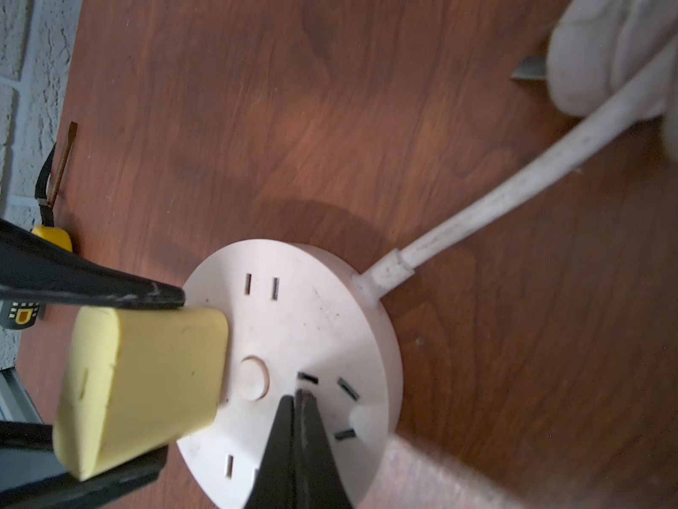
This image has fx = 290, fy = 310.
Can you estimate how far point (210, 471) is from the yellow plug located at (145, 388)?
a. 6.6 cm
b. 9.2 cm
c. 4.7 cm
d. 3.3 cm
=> c
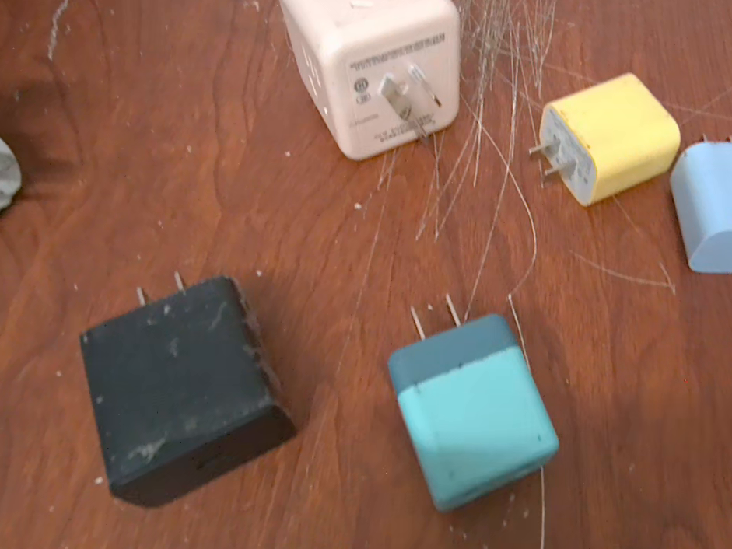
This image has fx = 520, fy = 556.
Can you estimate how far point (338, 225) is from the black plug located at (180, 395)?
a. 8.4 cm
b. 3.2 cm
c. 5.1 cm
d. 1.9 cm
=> a
